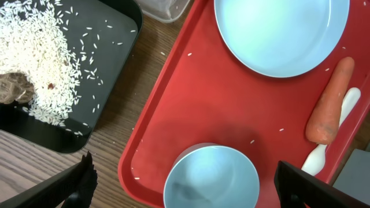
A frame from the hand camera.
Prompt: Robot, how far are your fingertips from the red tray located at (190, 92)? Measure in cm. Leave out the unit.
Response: 16.8

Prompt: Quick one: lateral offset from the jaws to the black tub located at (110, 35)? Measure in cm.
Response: left by 9.3

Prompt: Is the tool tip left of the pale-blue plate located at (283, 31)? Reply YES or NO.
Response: YES.

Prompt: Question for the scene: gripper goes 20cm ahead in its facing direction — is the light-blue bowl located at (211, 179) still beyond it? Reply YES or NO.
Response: NO.

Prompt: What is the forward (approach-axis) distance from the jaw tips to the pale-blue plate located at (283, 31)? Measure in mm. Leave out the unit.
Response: 209

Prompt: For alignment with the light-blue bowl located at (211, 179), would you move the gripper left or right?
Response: right

